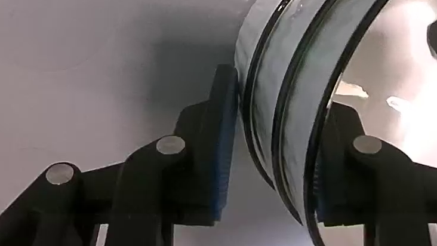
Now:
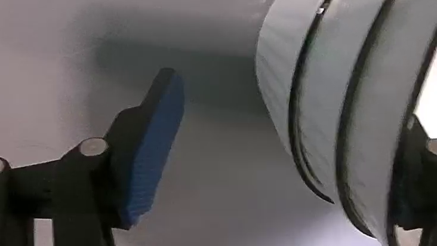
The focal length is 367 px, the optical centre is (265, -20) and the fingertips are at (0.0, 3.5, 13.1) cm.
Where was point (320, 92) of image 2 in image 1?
[268, 87]
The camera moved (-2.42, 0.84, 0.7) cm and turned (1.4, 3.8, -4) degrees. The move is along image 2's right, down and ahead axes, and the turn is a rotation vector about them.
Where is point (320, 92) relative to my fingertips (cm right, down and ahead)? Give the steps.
Same point in image 1: (268, 87)
Lens distortion: small
Without the rotation = (268, 87) rotated by (-1.4, -3.8, 4) degrees = (236, 96)
Parallax in x = 236 - 320 = -84 px
Pixels from centre = 236 - 265 = -29 px
Depth = (focal length * move right - pixels from centre * move ahead) / parallax = (367 * (-2.42) - (-29) * 0.7) / (-84) = (-888.14 - (-20.3)) / (-84) = -867.84 / (-84) = 10.3 cm
Right of the camera: about 1.6 cm
Down from the camera: about 3.3 cm
From the fingertips = (right, down, depth) - fingertips = (1.6, 3.3, 10.3) - (0.0, 3.5, 13.1) = (1.6, -0.2, -2.8) cm
Would the fingertips close on that exact spot? maybe
